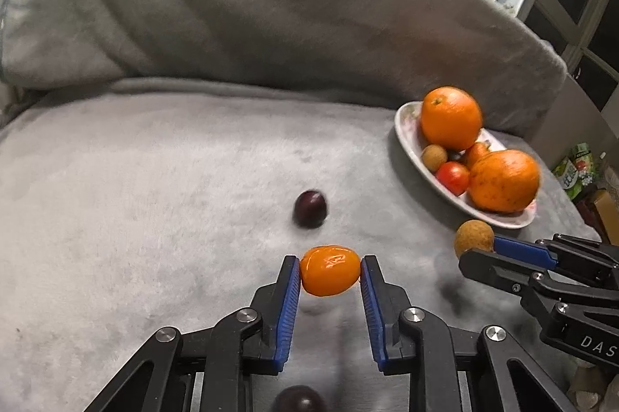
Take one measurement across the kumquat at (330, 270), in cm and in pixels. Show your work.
True size: about 2.3 cm
Edges: (330, 245), (330, 296)
Size in the image = 296 - 245 = 51 px
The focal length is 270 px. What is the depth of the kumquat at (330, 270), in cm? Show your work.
Distance from the camera = focal length * true size / size in the image = 270 * 2.3 / 51 = 12.2 cm
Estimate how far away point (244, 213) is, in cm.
16.6
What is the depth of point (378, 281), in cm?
10.0
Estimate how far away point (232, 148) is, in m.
0.20
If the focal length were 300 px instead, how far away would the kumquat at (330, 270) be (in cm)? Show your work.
Distance from the camera = focal length * true size / size in the image = 300 * 2.3 / 51 = 13.5 cm
